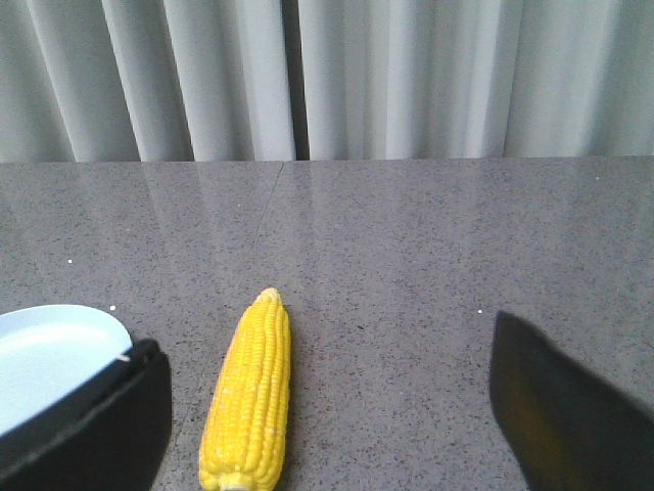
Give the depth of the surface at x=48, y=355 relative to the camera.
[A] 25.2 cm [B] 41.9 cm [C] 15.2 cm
B
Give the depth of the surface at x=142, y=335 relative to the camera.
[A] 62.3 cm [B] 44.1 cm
B
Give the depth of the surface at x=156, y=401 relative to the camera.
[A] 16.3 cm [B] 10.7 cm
B
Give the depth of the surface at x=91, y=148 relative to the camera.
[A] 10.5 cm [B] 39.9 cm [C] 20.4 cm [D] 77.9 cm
D
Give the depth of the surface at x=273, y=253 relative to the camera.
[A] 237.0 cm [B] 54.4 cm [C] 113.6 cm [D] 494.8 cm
B
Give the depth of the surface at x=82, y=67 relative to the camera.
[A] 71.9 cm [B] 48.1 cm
A
